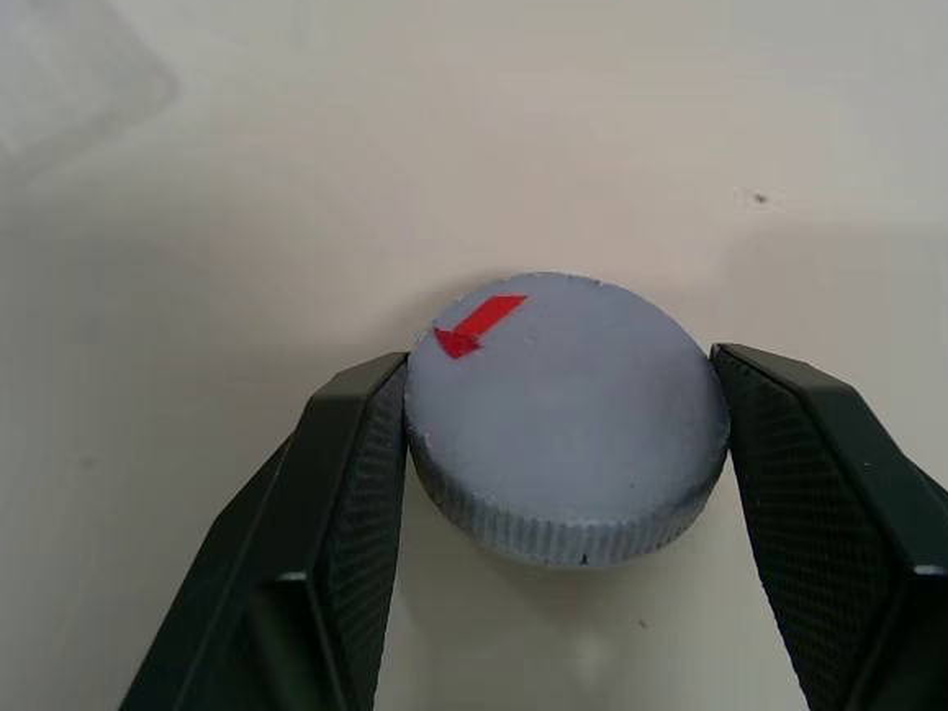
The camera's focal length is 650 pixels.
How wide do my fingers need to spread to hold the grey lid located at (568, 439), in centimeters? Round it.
about 4 cm
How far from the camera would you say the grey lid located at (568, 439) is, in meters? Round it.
about 0.09 m
